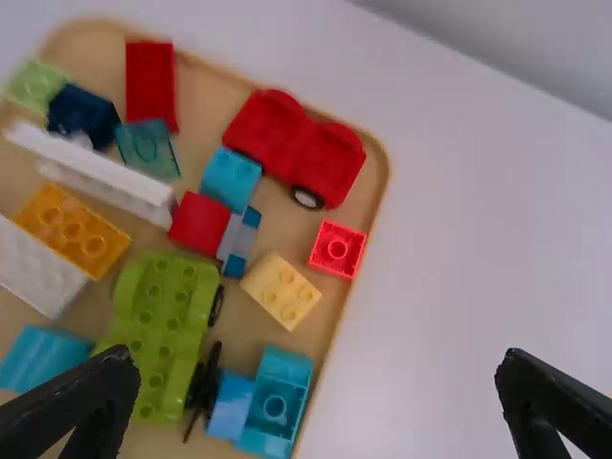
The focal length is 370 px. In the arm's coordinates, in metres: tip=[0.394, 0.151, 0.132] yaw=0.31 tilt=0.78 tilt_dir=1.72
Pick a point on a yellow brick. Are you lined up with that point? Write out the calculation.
Yellow brick: pixel (283, 292)
Spot straight below the gripper: (281, 358)
Gap right in the image ≈ 0.000 m
Gap up in the image ≈ 0.041 m
Image right, in the arm's axes = (cos(yaw), sin(yaw)) = (cos(0.31), sin(0.31)) = (0.952, 0.305)
Image up, in the arm's axes = (-sin(yaw), cos(yaw)) = (-0.305, 0.952)
Move = gap right × image right + gap up × image up = 0.000 × (0.952, 0.305) + 0.041 × (-0.305, 0.952) = (-0.013, 0.039) m
New position = tip + move = (0.394, 0.151) + (-0.013, 0.039) = (0.381, 0.190) m
Distance to move = √((-0.013)² + 0.039²) = 0.041 m
Lined up (within 0.02 m)? 0.041 ≥ 0.02, so no
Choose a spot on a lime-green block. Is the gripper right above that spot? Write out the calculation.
Lime-green block: pixel (168, 295)
Spot straight below the gripper: (281, 358)
Gap right in the image ≈ -0.068 m
Gap up in the image ≈ 0.036 m
Image right, in the arm's axes = (cos(yaw), sin(yaw)) = (cos(0.31), sin(0.31)) = (0.952, 0.305)
Image up, in the arm's axes = (-sin(yaw), cos(yaw)) = (-0.305, 0.952)
Move = gap right × image right + gap up × image up = -0.068 × (0.952, 0.305) + 0.036 × (-0.305, 0.952) = (-0.076, 0.014) m
New position = tip + move = (0.394, 0.151) + (-0.076, 0.014) = (0.318, 0.165) m
Distance to move = √((-0.076)² + 0.014²) = 0.077 m
Lined up (within 0.02 m)? 0.077 ≥ 0.02, so no
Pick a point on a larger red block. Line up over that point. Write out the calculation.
Larger red block: pixel (149, 59)
Spot straight below the gripper: (281, 358)
Gap right in the image ≈ -0.097 m
Gap up in the image ≈ 0.198 m
Image right, in the arm's axes = (cos(yaw), sin(yaw)) = (cos(0.31), sin(0.31)) = (0.952, 0.305)
Image up, in the arm's axes = (-sin(yaw), cos(yaw)) = (-0.305, 0.952)
Move = gap right × image right + gap up × image up = -0.097 × (0.952, 0.305) + 0.198 × (-0.305, 0.952) = (-0.153, 0.159) m
New position = tip + move = (0.394, 0.151) + (-0.153, 0.159) = (0.241, 0.310) m
Distance to move = √((-0.153)² + 0.159²) = 0.221 m
Already lined up (within 0.02 m)? 0.221 ≥ 0.02, so no
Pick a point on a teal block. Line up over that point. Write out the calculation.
Teal block: pixel (145, 145)
Spot straight below the gripper: (281, 358)
Gap right in the image ≈ -0.091 m
Gap up in the image ≈ 0.132 m
Image right, in the arm's axes = (cos(yaw), sin(yaw)) = (cos(0.31), sin(0.31)) = (0.952, 0.305)
Image up, in the arm's axes = (-sin(yaw), cos(yaw)) = (-0.305, 0.952)
Move = gap right × image right + gap up × image up = -0.091 × (0.952, 0.305) + 0.132 × (-0.305, 0.952) = (-0.127, 0.098) m
New position = tip + move = (0.394, 0.151) + (-0.127, 0.098) = (0.267, 0.249) m
Distance to move = √((-0.127)² + 0.098²) = 0.160 m
Already lined up (within 0.02 m)? 0.160 ≥ 0.02, so no
